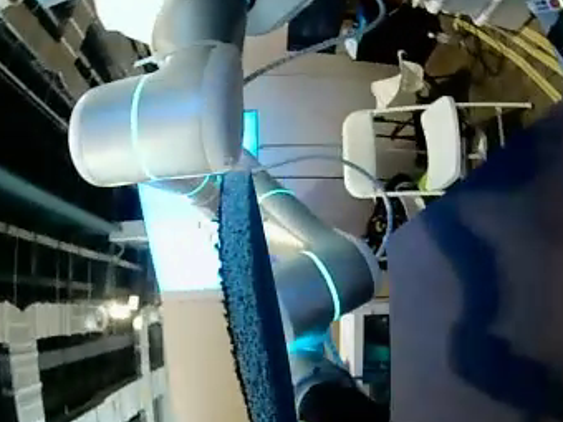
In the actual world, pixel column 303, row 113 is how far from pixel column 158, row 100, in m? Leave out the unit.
2.09
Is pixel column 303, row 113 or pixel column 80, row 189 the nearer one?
pixel column 303, row 113
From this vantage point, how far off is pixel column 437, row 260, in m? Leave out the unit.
0.67
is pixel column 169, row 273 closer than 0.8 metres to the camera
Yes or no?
no
